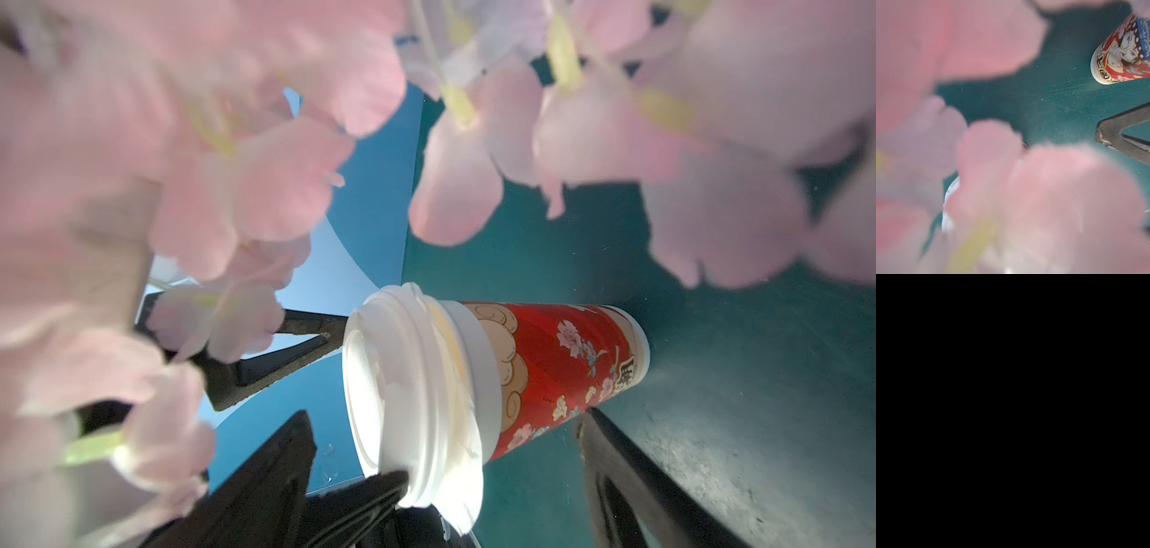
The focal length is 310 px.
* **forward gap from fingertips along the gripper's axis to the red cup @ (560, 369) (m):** 0.06
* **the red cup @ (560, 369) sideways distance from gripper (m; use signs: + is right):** +0.06
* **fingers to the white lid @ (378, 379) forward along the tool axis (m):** 0.03
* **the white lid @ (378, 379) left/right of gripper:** left
